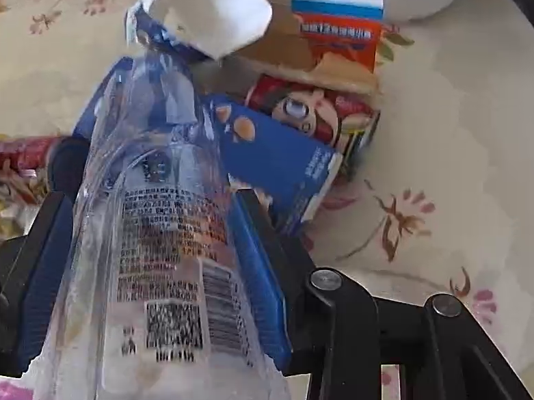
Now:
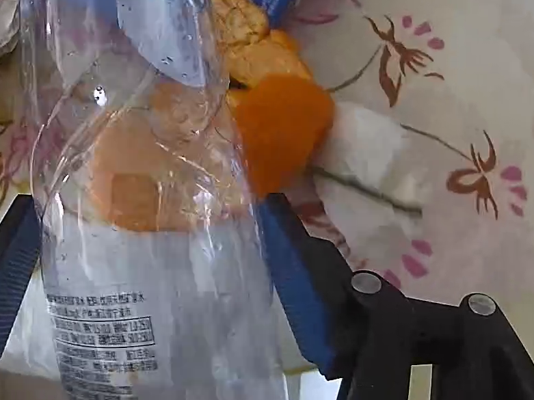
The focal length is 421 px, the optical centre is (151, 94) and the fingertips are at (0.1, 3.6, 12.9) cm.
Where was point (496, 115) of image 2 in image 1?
[475, 255]
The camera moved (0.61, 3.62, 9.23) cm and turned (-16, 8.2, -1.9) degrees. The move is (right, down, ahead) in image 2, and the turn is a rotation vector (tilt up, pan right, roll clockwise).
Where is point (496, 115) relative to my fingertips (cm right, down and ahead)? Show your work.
Same point in image 1: (475, 255)
Lens distortion: too large to triangulate
Depth ≈ 15.1 cm
Right of the camera ≈ 16.5 cm
Down from the camera ≈ 1.0 cm
From the fingertips = (right, down, depth) - fingertips = (16.5, 1.0, 15.1) - (0.1, 3.6, 12.9) = (16.4, -2.6, 2.2) cm
Would the fingertips close on that exact spot? no
